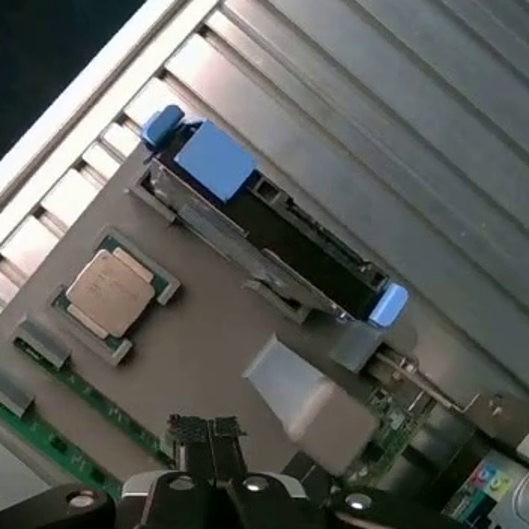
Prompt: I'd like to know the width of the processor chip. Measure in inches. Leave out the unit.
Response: 1.7

